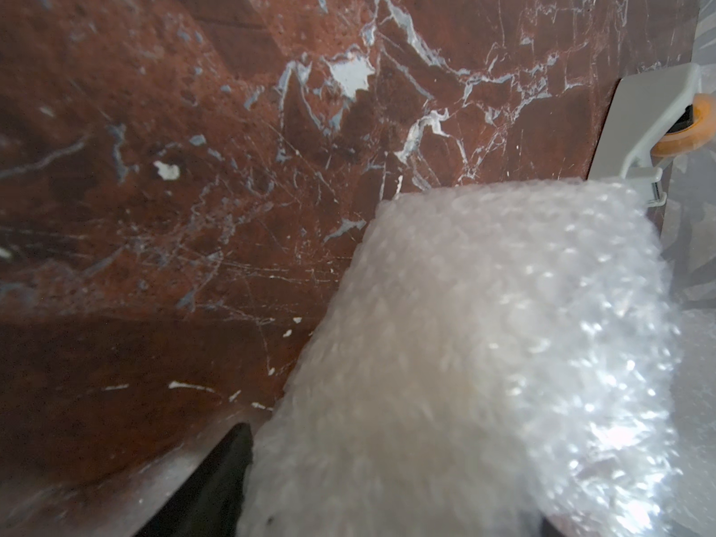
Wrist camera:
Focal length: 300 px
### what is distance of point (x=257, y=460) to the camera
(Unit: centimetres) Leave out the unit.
8.5

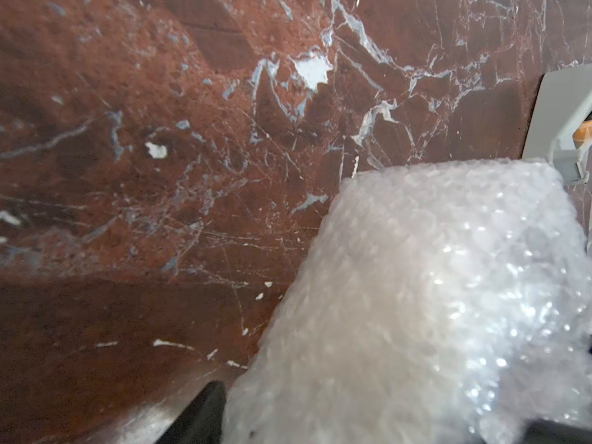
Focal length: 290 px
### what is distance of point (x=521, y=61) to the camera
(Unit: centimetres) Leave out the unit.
26.4

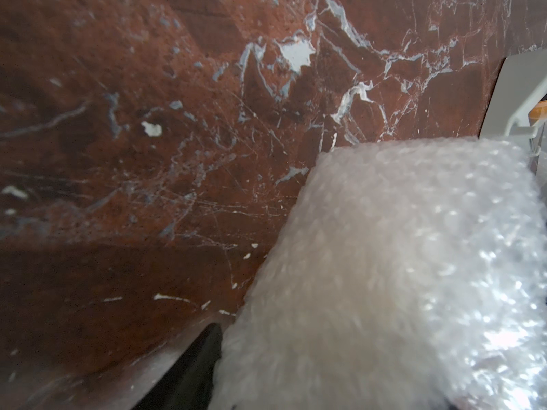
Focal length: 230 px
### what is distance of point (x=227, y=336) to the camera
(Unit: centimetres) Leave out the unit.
9.4

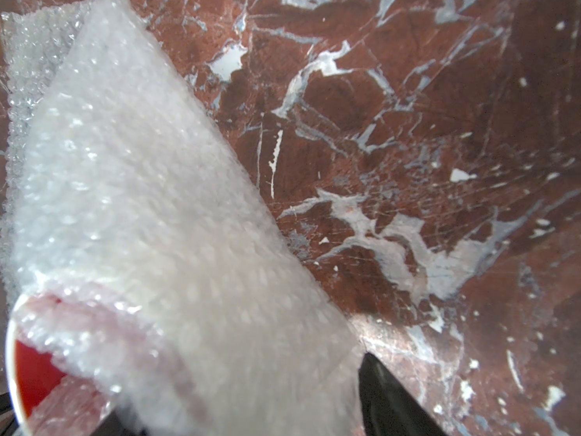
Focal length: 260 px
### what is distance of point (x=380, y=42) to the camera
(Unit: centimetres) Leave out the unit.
11.5

